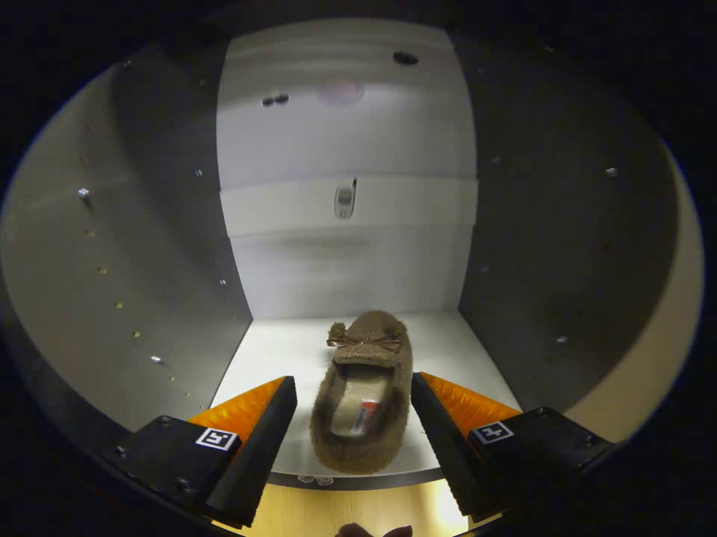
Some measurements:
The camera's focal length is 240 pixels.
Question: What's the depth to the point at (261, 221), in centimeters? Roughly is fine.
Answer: 28 cm

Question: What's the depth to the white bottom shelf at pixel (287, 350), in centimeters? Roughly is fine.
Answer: 28 cm

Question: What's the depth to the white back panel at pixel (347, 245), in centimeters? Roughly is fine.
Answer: 31 cm

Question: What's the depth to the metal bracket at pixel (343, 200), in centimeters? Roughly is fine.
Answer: 28 cm

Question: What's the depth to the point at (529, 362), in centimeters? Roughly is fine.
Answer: 18 cm

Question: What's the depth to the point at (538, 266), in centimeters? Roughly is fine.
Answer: 18 cm

